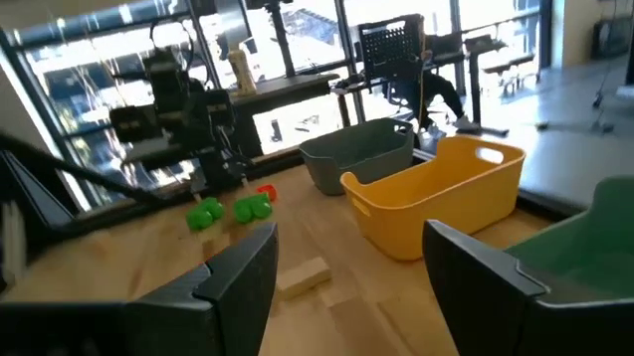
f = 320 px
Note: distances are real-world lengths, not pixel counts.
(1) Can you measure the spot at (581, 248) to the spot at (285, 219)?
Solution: 38.5cm
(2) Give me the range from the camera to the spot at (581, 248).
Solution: 28.8cm
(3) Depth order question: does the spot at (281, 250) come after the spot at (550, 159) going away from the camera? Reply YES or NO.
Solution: NO
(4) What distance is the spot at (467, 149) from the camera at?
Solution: 45.5cm
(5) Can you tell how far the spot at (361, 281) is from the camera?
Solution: 35.3cm
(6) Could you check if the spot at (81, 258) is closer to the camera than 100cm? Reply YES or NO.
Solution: YES
